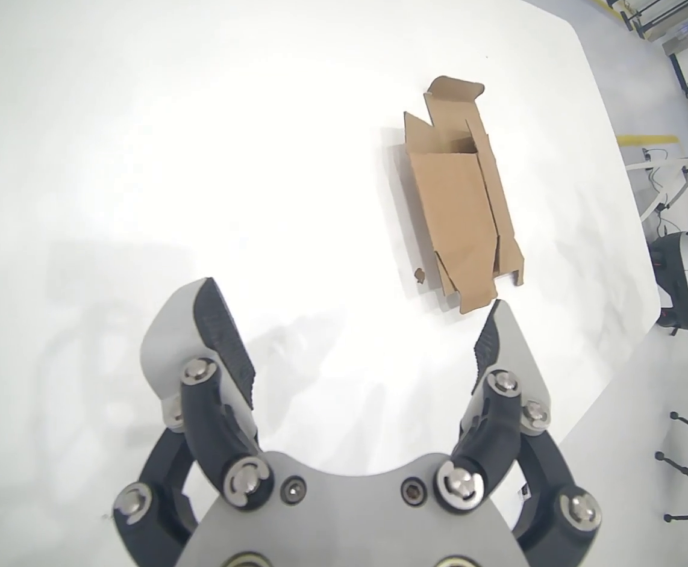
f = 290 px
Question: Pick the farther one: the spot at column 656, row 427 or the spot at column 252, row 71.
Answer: the spot at column 656, row 427

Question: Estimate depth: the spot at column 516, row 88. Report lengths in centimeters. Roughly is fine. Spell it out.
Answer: thirty-six centimetres

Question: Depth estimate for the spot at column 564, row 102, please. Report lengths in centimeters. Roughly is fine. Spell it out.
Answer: forty-two centimetres

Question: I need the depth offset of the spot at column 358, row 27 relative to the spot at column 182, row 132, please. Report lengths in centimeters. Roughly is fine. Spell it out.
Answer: eight centimetres

